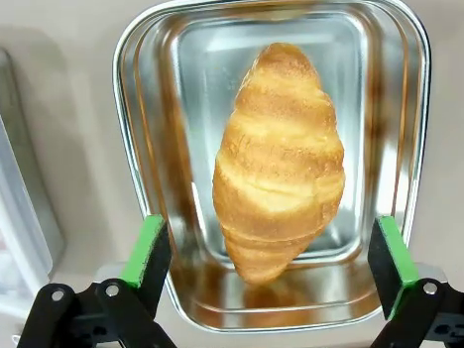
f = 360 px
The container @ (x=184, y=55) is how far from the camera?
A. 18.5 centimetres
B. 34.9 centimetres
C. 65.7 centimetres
A.
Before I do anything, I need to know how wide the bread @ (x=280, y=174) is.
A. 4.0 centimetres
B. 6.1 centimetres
B.
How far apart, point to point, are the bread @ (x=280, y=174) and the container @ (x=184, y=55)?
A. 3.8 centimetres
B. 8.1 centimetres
B.
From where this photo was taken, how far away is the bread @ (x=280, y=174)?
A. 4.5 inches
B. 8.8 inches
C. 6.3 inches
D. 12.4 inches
C.
